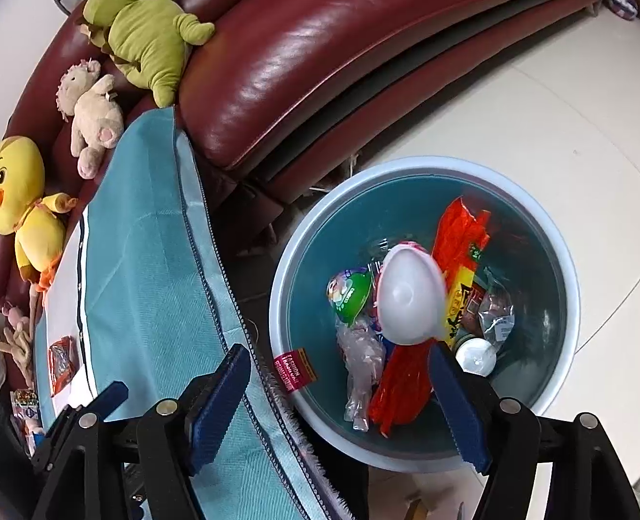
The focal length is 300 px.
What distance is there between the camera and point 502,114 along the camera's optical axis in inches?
23.45

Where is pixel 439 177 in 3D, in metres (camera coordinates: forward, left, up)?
(0.210, -0.091, 0.065)

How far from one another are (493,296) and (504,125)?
561 mm

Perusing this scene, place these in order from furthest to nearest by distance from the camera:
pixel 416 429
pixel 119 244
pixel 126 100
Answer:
pixel 126 100 > pixel 119 244 > pixel 416 429

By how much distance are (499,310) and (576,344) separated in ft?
0.491

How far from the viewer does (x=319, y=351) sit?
26.1 centimetres

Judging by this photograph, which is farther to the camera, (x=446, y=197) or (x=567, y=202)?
(x=567, y=202)

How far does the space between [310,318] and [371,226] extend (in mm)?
99

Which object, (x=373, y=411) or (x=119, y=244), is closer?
(x=373, y=411)

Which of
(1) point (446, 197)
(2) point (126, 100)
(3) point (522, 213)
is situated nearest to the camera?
(3) point (522, 213)

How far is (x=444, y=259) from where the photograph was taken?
8.48 inches

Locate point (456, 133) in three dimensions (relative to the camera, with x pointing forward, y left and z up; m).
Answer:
(0.645, -0.337, 0.323)

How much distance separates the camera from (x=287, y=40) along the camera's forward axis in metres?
0.389

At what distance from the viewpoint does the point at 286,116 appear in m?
0.439

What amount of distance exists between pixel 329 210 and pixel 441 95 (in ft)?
2.283

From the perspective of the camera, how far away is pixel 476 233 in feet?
0.688

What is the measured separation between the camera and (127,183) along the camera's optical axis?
11.77 inches

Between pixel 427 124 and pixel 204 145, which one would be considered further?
pixel 427 124

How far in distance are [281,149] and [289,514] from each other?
0.535 metres

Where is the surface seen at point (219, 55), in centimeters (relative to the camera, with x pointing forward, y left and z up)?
(46.7, 20.7, 40.9)

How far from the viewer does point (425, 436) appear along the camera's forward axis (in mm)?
185

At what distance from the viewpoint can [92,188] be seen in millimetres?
605

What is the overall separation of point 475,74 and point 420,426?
0.895m
